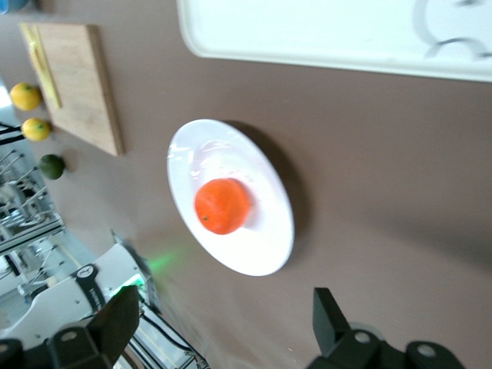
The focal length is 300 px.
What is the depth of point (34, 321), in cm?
65.0
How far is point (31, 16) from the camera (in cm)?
64.8
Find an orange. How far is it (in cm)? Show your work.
Pixel: (223, 205)
Edges: (210, 181), (235, 230)
Size in pixels = sqrt((235 - 210)^2 + (230 - 181)^2) = 55 px
Real size ≈ 6.8 cm
Distance = focal length * real size / size in pixels = 300 * 6.8 / 55 = 37.1 cm
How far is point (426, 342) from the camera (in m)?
0.098
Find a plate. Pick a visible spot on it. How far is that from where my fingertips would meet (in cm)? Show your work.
Where the fingertips would meet: at (228, 294), depth ≈ 16.4 cm
Plate: at (209, 150), depth ≈ 39.4 cm
Forward = object depth - fingertip depth = 39.4 - 16.4 = 23.0 cm
Right of the fingertips ≈ -4.0 cm
Down from the fingertips ≈ -10.7 cm
Straight-line distance = sqrt(forward^2 + right^2 + down^2) = sqrt(23.0^2 + (-4.0)^2 + (-10.7)^2) = 25.7 cm
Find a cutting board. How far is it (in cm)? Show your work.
Pixel: (84, 113)
Edges: (60, 24), (86, 142)
Size in pixels = sqrt((86 - 60)^2 + (142 - 24)^2) = 121 px
Real size ≈ 24.0 cm
Distance = focal length * real size / size in pixels = 300 * 24.0 / 121 = 59.5 cm
